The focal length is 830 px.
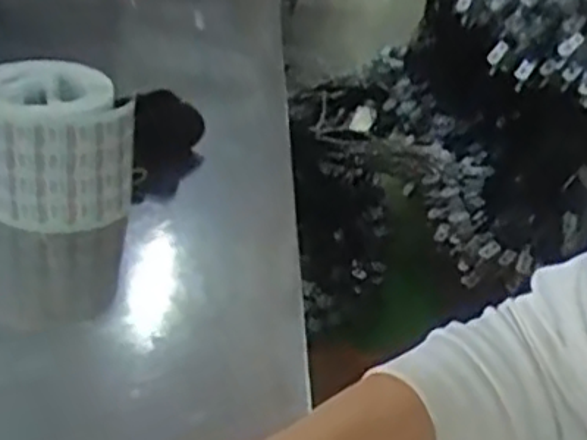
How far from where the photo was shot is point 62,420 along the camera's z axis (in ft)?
1.935

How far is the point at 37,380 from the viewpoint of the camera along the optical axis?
550 mm

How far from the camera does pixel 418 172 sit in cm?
196.2

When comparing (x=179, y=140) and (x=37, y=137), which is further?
(x=179, y=140)

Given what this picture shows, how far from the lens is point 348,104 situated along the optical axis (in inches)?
97.95

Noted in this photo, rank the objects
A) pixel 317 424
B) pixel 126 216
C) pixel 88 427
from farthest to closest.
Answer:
pixel 126 216
pixel 88 427
pixel 317 424

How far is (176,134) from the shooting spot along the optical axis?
0.837 m

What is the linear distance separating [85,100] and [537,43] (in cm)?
104.8

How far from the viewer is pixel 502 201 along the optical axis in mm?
1717

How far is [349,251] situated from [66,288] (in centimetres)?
138.8

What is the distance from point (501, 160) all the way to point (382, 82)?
100.0cm

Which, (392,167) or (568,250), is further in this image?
(392,167)

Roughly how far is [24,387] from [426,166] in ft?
4.930

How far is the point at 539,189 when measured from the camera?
1636 mm

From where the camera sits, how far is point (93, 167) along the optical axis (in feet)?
2.222

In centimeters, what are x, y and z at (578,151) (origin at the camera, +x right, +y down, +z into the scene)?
(55.5, -13.3, 162.4)

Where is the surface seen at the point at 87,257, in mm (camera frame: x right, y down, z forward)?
(-181, 33, 730)

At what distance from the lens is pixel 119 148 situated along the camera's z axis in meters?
0.708

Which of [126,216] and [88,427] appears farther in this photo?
[126,216]

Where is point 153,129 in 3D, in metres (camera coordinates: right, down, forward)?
(-0.131, -0.084, 0.778)

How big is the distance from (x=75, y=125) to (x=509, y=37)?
1081 millimetres

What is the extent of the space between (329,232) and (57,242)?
154.5 cm

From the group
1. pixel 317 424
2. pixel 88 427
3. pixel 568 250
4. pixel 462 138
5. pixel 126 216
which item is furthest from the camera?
pixel 462 138
